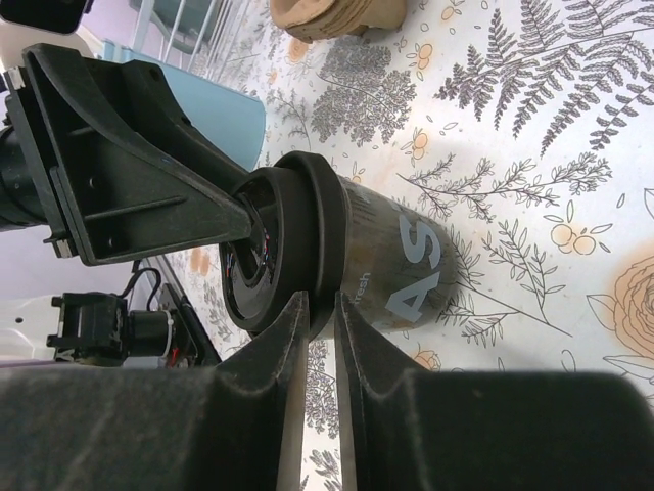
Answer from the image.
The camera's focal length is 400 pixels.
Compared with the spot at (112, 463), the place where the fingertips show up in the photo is higher.
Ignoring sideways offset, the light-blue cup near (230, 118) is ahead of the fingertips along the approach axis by 0.284 m.
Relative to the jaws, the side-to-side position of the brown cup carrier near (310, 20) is 0.010 m to the left.
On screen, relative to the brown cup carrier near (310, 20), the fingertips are lower.
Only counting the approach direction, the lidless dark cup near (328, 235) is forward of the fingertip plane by 0.017 m.
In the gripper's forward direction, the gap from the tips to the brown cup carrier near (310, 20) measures 0.191 m.
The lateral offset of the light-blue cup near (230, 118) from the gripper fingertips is 0.099 m to the left.
